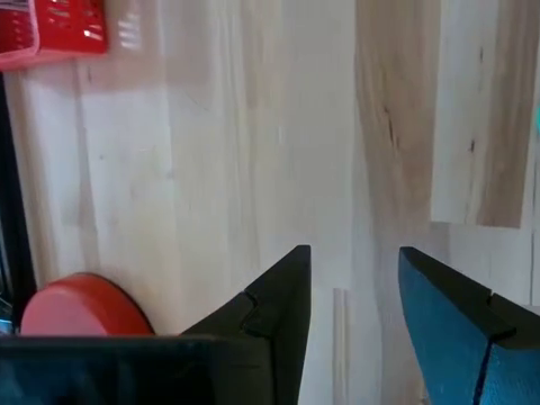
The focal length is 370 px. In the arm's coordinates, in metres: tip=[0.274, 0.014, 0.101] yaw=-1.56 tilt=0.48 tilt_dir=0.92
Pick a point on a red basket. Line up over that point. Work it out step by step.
Red basket: at (9, 39)
Where the gripper would land: (408, 229)
Error right in the image ≈ -0.320 m
Error up in the image ≈ 0.144 m
Image right, in the arm's axes = (cos(yaw), sin(yaw)) = (cos(-1.56), sin(-1.56)) = (0.011, -1.000)
Image up, in the arm's axes = (-sin(yaw), cos(yaw)) = (1.000, 0.011)
Move = error right × image right + error up × image up = -0.320 × (0.011, -1.000) + 0.144 × (1.000, 0.011) = (0.140, 0.322) m
Goal = tip + move = (0.274, 0.014) + (0.140, 0.322) = (0.414, 0.336) m
Distance to move = √(0.140² + 0.322²) = 0.351 m
Already lined up (within 0.02 m)? 0.351 ≥ 0.02, so no
